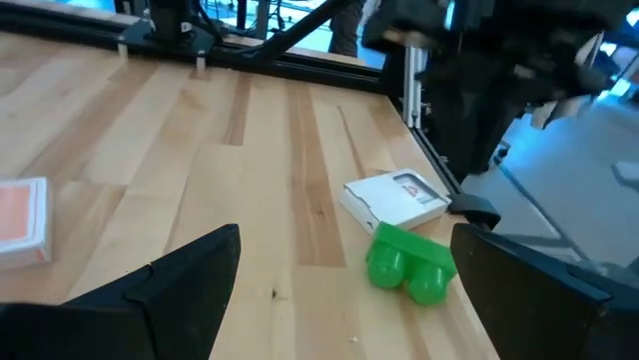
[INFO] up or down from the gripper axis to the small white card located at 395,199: down
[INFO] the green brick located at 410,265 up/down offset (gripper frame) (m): 0.08 down
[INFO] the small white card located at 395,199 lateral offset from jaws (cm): 6 to the right
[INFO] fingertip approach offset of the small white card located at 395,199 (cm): 18
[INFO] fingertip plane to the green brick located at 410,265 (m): 0.10
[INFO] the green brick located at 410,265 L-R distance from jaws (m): 0.05 to the right
